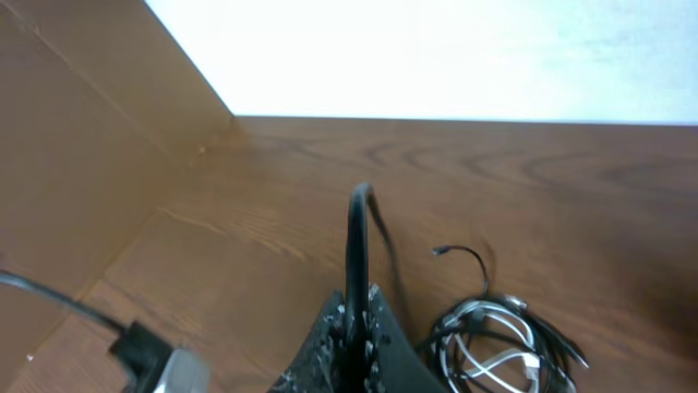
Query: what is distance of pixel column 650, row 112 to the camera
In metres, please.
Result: 0.493 metres.
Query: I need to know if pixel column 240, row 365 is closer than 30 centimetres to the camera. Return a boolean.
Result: False
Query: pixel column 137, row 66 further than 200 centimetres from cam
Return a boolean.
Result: False
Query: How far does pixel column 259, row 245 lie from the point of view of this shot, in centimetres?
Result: 67.0 centimetres.
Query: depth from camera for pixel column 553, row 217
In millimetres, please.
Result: 491 millimetres.
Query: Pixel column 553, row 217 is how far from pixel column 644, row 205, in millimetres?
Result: 106 millimetres.
